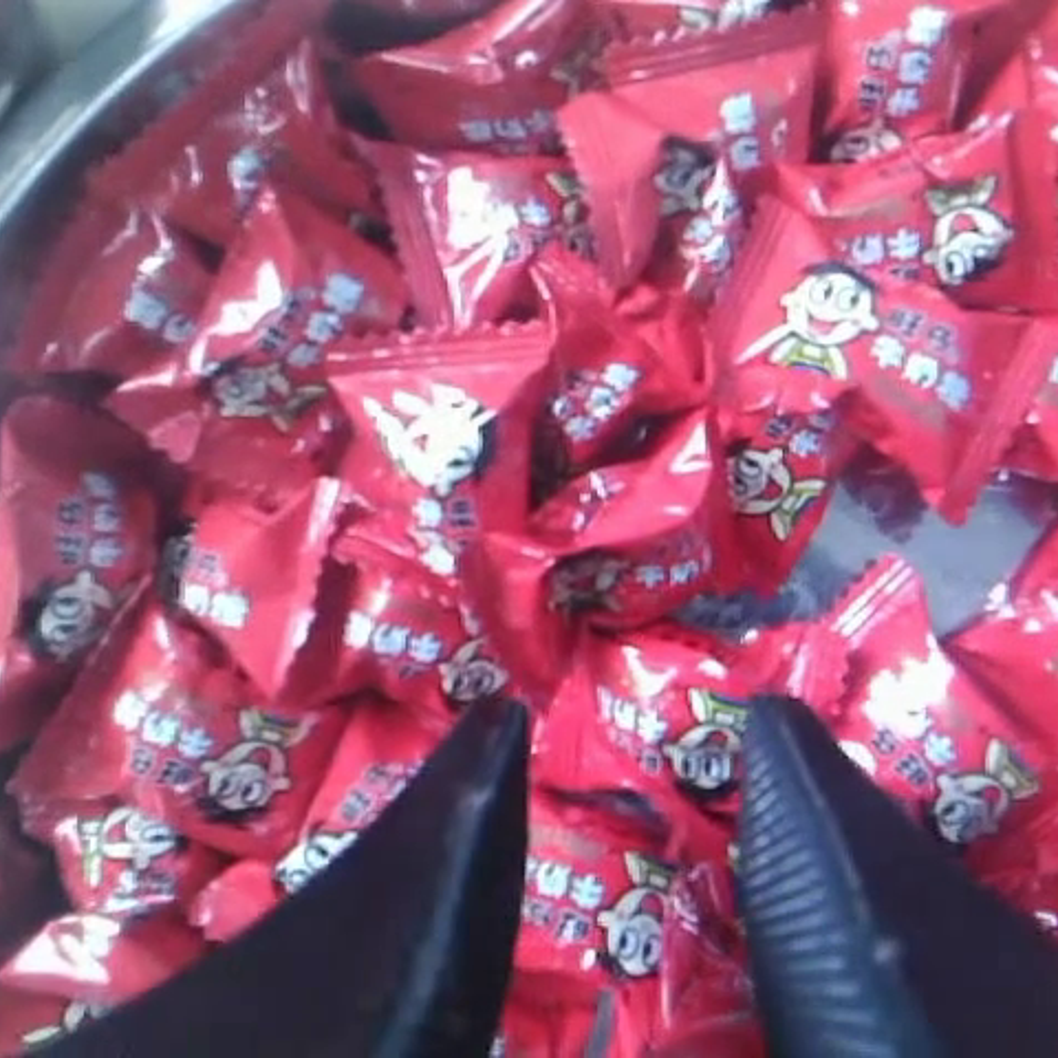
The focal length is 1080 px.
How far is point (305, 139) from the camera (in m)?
0.143
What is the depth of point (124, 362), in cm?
14.8
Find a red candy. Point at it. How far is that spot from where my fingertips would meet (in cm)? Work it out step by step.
Where the fingertips would meet: at (637, 771), depth ≈ 12.0 cm
Red candy: at (76, 508), depth ≈ 14.7 cm
Forward = object depth - fingertip depth = 14.7 - 12.0 = 2.7 cm
Right of the fingertips ≈ -7.5 cm
Down from the fingertips ≈ -2.9 cm
Straight-line distance = √(forward² + right² + down²) = √(2.7² + (-7.5)² + (-2.9)²) = 8.5 cm
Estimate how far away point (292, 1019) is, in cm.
6.1
